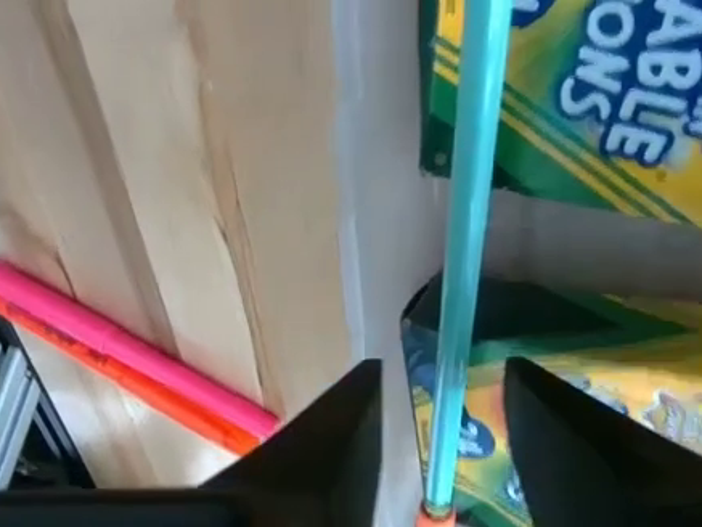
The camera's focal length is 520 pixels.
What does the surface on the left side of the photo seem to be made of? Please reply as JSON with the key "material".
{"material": "wood"}
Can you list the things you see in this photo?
I can see a light blue tube-like stick, a pink stick and an orange stick, two yellow and green boxes, a wooden surface, a metallic object at the left edge, and black gripper fingers.
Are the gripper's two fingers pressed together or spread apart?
The two fingers are spread apart, with a gap between them.
Robot, how far are your fingertips from the spot at <457, 241>?
1.2 in
